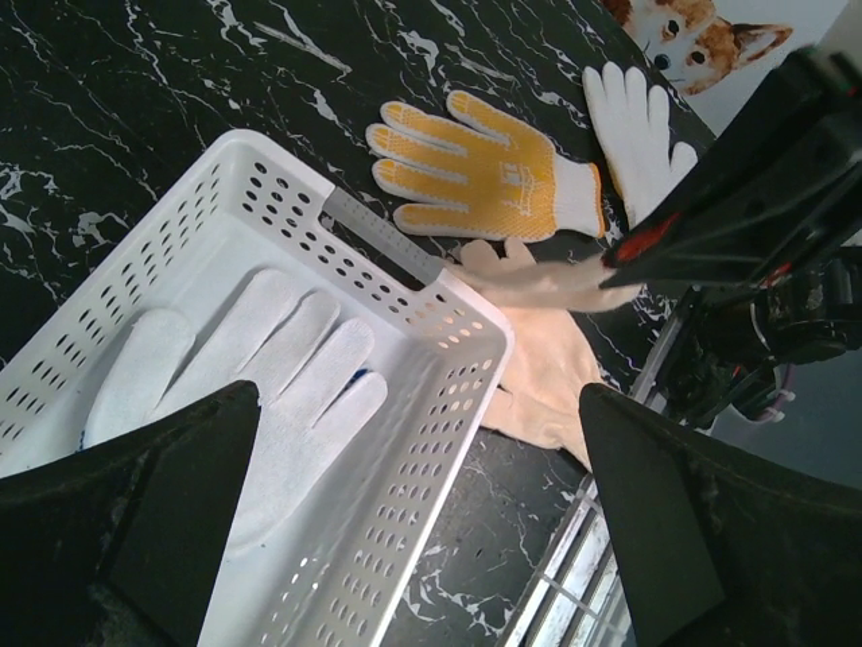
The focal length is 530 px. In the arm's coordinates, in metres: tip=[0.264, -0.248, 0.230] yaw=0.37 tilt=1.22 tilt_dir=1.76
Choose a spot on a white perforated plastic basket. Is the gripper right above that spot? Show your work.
White perforated plastic basket: at (325, 585)
Where the gripper would land: (283, 449)
Offset right in the picture ≈ 0.037 m
Offset up in the picture ≈ -0.080 m
Picture right, in the arm's axes = (cos(yaw), sin(yaw)) = (cos(0.37), sin(0.37)) = (0.932, 0.362)
Picture up, in the arm's axes = (-sin(yaw), cos(yaw)) = (-0.362, 0.932)
Move = offset right × picture right + offset up × picture up = 0.037 × (0.932, 0.362) + (-0.080) × (-0.362, 0.932) = (0.063, -0.061) m
Goal = tip + move = (0.264, -0.248) + (0.063, -0.061) = (0.327, -0.309) m
Distance to move = √(0.063² + (-0.061)²) = 0.088 m
Lined up (within 0.02 m)? 0.088 ≥ 0.02, so no
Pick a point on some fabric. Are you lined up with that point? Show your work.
Fabric: at (489, 178)
Where the gripper would land: (283, 449)
Offset right in the picture ≈ 0.158 m
Offset up in the picture ≈ 0.236 m
Picture right, in the arm's axes = (cos(yaw), sin(yaw)) = (cos(0.37), sin(0.37)) = (0.932, 0.362)
Picture up, in the arm's axes = (-sin(yaw), cos(yaw)) = (-0.362, 0.932)
Move = offset right × picture right + offset up × picture up = 0.158 × (0.932, 0.362) + 0.236 × (-0.362, 0.932) = (0.062, 0.277) m
Goal = tip + move = (0.264, -0.248) + (0.062, 0.277) = (0.326, 0.029) m
Distance to move = √(0.062² + 0.277²) = 0.284 m
Lined up (within 0.02 m)? 0.284 ≥ 0.02, so no
